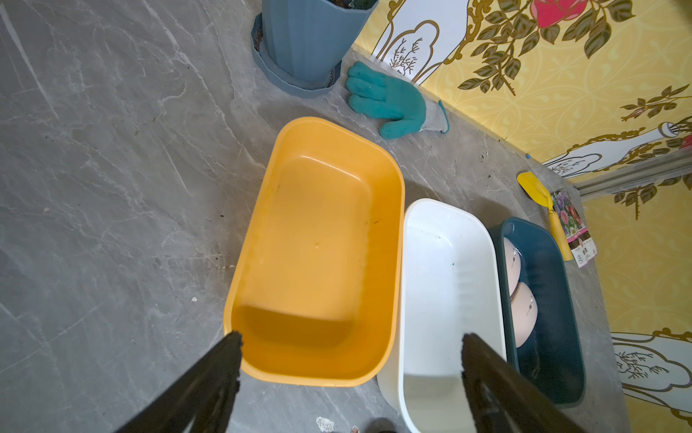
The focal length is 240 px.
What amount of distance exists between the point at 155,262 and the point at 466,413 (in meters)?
0.377

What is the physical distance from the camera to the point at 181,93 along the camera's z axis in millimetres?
281

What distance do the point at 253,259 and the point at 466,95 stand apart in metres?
0.527

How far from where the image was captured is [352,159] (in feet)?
1.064

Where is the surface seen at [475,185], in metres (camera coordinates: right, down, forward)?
(0.251, -0.045, 0.478)

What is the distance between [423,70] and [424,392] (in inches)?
20.44

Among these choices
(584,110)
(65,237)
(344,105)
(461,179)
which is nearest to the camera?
(65,237)

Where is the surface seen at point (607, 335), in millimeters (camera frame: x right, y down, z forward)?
(578, 262, 538)

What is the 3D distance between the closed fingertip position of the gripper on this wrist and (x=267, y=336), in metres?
0.189

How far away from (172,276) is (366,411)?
24.8 centimetres

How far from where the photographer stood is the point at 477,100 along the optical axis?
0.531 metres

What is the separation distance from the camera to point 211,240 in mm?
255

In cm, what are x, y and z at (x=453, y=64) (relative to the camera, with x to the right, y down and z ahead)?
(20.5, -26.6, 47.1)

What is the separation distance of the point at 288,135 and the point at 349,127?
144 millimetres

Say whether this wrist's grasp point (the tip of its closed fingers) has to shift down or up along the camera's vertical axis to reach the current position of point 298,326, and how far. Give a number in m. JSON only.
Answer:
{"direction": "down", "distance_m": 0.069}

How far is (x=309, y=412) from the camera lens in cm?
25.1

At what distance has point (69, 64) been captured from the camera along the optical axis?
0.791ft

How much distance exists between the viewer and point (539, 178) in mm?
611

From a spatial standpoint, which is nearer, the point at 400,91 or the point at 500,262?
the point at 500,262

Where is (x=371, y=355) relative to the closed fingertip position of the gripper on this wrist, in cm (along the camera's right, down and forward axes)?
(2.4, 8.5, 14.6)

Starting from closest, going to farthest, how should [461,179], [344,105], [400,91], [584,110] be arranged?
[344,105] < [400,91] < [461,179] < [584,110]

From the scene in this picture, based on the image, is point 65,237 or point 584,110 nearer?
point 65,237

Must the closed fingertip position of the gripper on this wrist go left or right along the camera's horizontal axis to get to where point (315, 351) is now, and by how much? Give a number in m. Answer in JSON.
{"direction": "left", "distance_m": 0.036}

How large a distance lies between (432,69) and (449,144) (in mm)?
147

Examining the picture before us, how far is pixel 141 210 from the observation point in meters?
0.236

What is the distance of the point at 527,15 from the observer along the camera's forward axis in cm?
38.5

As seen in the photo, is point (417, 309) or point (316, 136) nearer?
point (316, 136)
